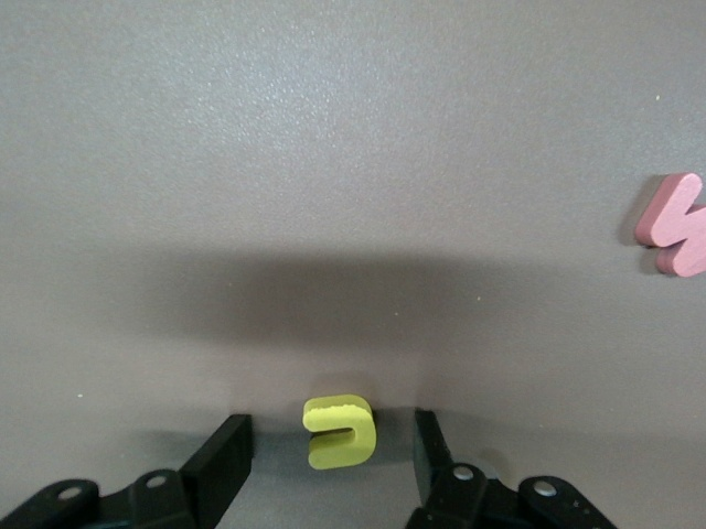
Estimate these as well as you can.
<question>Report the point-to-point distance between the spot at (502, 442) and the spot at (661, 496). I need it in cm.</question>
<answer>Roughly 7.0 centimeters in a straight line.</answer>
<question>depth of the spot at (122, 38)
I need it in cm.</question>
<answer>The camera is 12.5 centimeters from the spot at (122, 38).</answer>
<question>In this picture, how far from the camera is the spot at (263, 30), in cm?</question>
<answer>The camera is 12.7 centimeters from the spot at (263, 30).</answer>
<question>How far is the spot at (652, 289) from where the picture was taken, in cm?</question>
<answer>It's 15.0 centimeters away.</answer>
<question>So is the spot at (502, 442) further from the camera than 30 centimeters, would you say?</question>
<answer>no</answer>
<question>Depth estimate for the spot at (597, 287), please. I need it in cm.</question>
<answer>14.8 centimeters.</answer>
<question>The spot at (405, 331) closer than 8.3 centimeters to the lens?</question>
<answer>no</answer>
